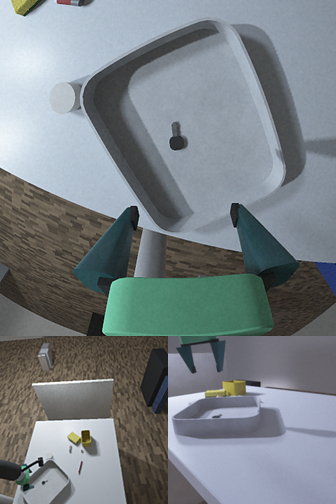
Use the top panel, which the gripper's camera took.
**Give the 3D distance separating the tray at 208,118 and the battery at 70,2. In cm, please. Digits only.**
26.7

**distance from camera to pixel 218,169 (cm)? Digits only.**
28.1

**How far do you reckon the cylinder at 65,97 is from pixel 189,102 (cm)? Digits only.**
16.7

**Give the depth of the key at 176,138 relative to the camera. In cm, please. Digits only.**
26.2

